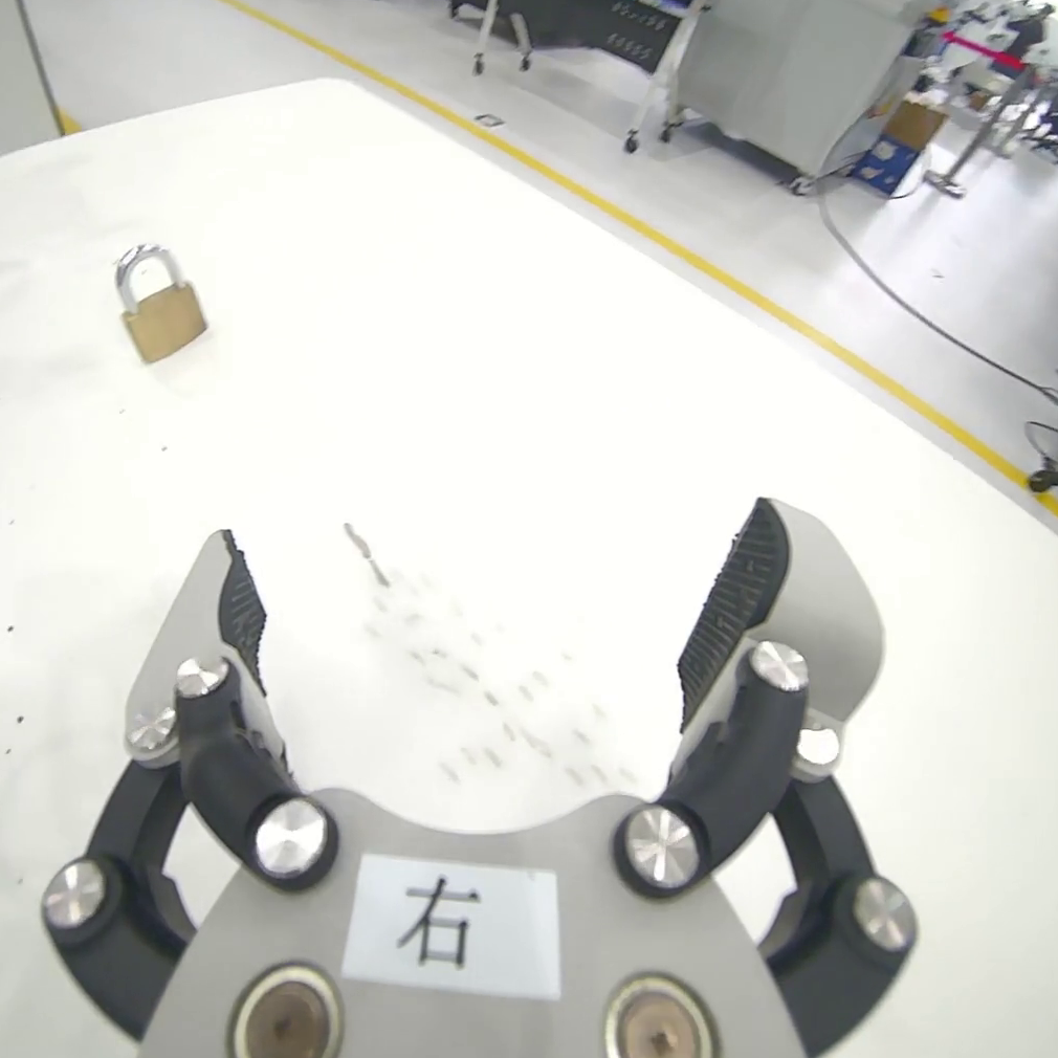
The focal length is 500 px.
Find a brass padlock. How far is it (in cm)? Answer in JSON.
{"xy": [163, 321], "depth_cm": 28.4}
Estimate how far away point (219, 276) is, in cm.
34.3
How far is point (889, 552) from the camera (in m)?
0.29
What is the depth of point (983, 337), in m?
2.02
